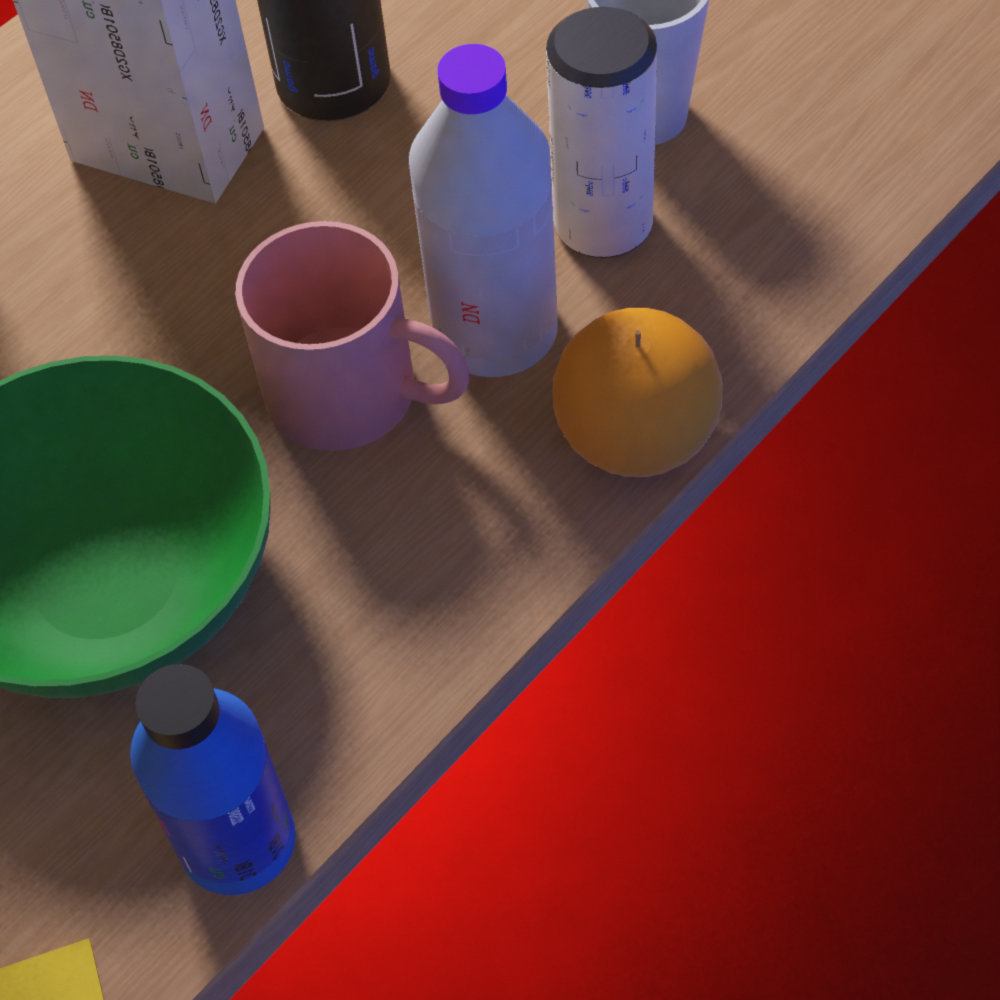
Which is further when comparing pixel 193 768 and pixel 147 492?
pixel 147 492

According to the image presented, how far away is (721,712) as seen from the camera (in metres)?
1.617

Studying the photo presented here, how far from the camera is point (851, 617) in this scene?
165.9cm

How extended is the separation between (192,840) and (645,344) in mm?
305

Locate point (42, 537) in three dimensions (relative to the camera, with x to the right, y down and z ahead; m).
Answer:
(-0.223, 0.018, 0.923)

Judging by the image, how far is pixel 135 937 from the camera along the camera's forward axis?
32.17 inches

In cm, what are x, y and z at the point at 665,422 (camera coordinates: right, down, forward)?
(7.6, -3.6, 87.4)

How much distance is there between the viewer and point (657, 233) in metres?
1.011

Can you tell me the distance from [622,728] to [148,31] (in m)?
0.847

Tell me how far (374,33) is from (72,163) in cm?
18.6

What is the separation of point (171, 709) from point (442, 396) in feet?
0.860

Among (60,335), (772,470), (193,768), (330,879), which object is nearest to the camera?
(193,768)

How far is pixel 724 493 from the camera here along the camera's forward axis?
5.691ft

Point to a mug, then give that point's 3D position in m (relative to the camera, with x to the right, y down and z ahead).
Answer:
(326, 305), at (-0.089, -0.099, 0.967)

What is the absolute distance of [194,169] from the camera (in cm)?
101.9

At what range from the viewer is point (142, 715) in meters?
0.719

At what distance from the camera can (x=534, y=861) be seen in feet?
5.099

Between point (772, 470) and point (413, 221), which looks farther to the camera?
point (772, 470)
